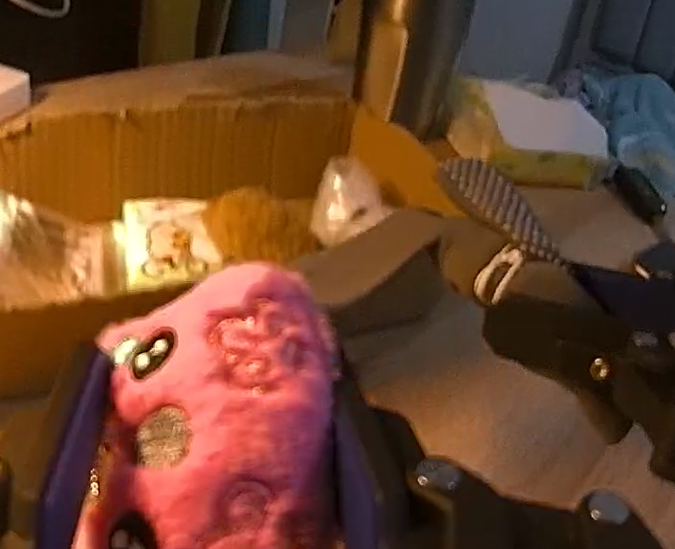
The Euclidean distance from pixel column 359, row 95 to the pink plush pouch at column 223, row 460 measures 0.405 m.
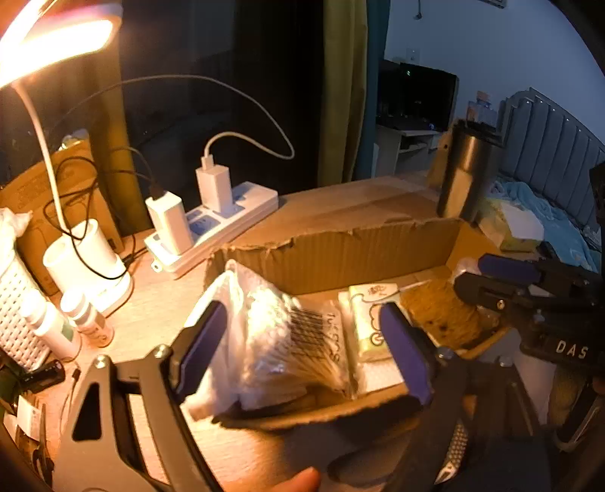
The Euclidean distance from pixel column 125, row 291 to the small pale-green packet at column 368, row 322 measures 0.245 m.
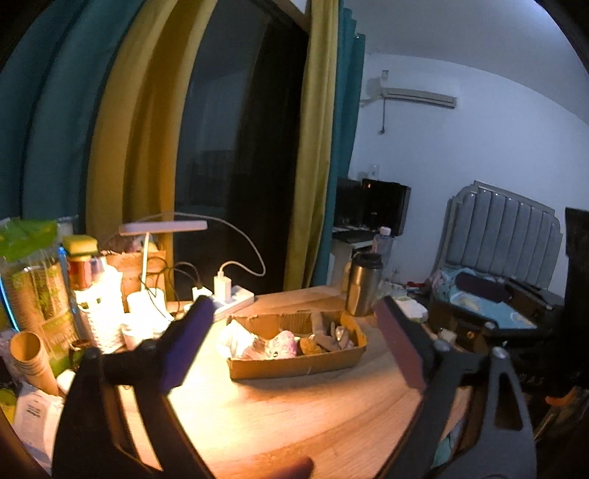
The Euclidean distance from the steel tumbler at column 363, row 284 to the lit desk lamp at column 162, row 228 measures 0.473 m.
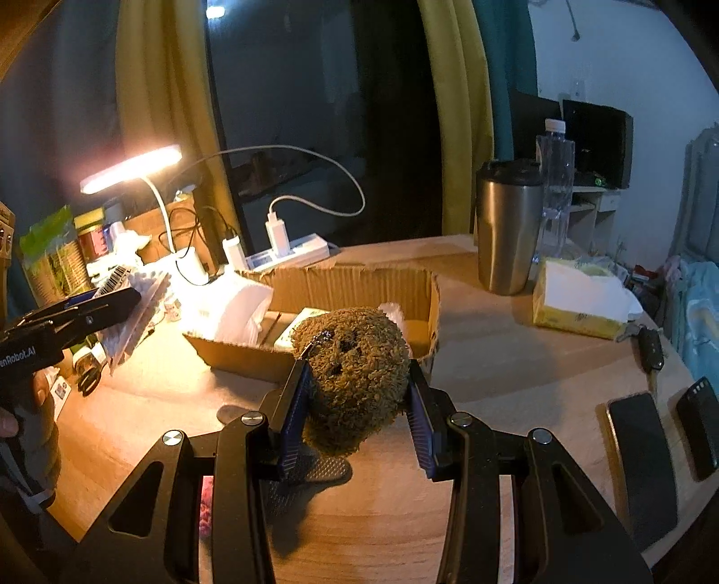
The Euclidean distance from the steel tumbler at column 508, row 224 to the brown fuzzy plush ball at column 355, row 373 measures 0.269 m.
